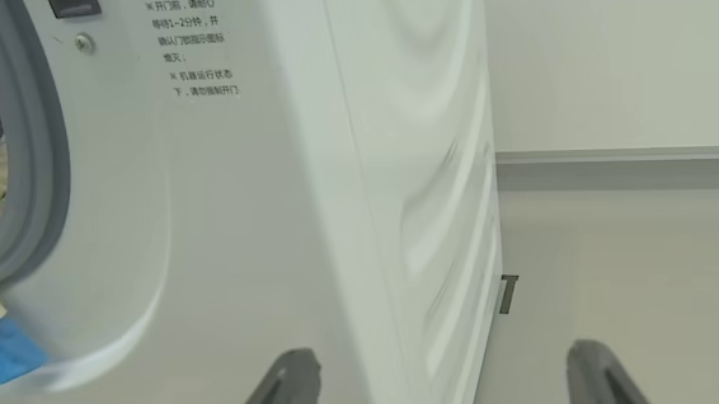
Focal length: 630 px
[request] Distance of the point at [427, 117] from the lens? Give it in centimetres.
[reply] 44.4
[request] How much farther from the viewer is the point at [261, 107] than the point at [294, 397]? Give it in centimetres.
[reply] 17.8
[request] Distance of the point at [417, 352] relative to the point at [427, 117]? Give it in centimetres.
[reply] 16.3
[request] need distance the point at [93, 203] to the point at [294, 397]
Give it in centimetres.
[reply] 30.0
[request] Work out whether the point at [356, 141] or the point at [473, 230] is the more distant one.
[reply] point at [473, 230]
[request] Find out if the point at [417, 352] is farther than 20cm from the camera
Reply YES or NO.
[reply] YES.
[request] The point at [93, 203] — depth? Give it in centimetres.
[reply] 36.2
